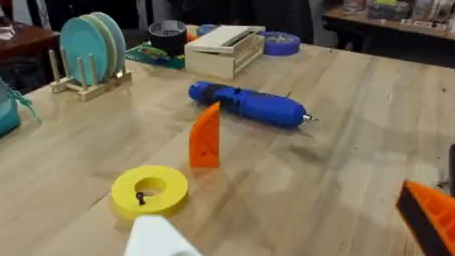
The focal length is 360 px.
> open gripper how much for the screwdriver at [276, 110]?
A. 31 millimetres B. 45 millimetres
B
> Guess how far the screwdriver at [276, 110] is from the lens.
A. 2262 millimetres B. 1129 millimetres C. 4531 millimetres D. 564 millimetres
D
> What's the real length of the screwdriver at [276, 110], longest dimension?
A. 397 millimetres B. 710 millimetres C. 124 millimetres D. 222 millimetres
D
